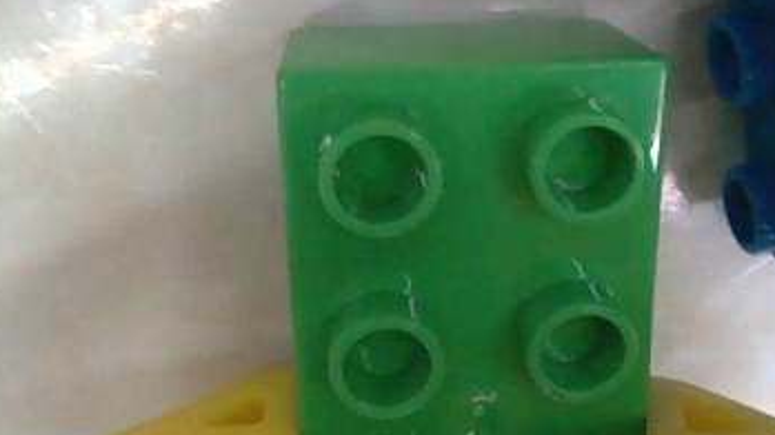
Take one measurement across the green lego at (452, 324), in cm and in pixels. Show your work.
Actual size: about 3.0 cm
Endpoints: (294, 324), (649, 324)
Size in pixels = 649 - 294 = 355 px
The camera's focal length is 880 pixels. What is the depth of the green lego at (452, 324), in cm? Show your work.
Depth = focal length * actual size / size in pixels = 880 * 3.0 / 355 = 7.4 cm
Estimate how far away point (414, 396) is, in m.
0.072
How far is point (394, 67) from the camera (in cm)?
6.9
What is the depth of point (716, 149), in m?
0.096
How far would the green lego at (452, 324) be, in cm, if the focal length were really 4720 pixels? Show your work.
Depth = focal length * actual size / size in pixels = 4720 * 3.0 / 355 = 39.9 cm
